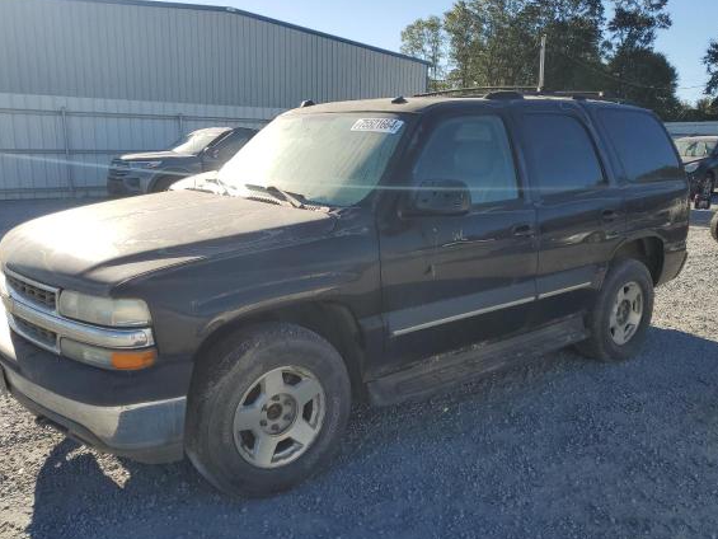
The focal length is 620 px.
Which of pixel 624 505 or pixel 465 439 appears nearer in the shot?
pixel 624 505

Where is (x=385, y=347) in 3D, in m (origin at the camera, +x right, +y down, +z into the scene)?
(0.14, 0.42, 3.30)

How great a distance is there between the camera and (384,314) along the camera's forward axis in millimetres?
3251

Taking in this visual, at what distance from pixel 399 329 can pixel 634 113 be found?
3.08 metres

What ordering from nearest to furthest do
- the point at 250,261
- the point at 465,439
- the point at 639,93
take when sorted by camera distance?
the point at 250,261
the point at 465,439
the point at 639,93

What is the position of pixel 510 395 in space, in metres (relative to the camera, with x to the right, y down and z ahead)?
(1.03, 0.86, 4.23)

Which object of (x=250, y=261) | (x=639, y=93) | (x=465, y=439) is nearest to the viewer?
(x=250, y=261)

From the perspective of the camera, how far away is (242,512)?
2902 mm

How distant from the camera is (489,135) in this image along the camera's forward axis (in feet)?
12.8

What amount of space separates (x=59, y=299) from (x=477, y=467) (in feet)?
7.39

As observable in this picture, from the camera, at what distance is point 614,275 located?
15.4 feet

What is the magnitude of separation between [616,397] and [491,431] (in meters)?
1.11

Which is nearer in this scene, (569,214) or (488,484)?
(488,484)

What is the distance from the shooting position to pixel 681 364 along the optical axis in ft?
16.1

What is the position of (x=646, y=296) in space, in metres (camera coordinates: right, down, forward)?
(2.29, 0.22, 5.00)

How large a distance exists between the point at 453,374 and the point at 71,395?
80.2 inches

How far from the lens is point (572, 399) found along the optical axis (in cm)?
420

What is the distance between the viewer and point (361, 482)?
3166mm

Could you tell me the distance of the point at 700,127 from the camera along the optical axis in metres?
36.6

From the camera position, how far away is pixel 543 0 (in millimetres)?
55978

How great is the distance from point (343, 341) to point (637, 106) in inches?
137

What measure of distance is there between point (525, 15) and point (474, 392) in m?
58.9
